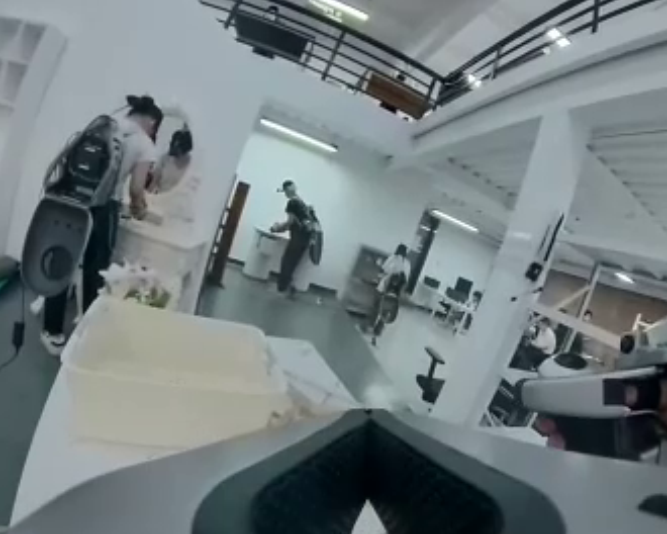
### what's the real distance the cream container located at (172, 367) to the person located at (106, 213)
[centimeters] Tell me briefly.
123 centimetres or so.

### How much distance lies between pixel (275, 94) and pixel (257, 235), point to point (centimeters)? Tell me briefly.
192 centimetres or so.

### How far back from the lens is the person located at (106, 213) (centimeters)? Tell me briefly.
Close to 141 centimetres.

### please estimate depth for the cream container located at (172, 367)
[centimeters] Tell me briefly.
Roughly 65 centimetres from the viewpoint.

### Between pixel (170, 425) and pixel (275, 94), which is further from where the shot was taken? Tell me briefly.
Pixel (275, 94) is deeper.

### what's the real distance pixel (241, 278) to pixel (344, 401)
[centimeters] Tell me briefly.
Somewhere around 373 centimetres.

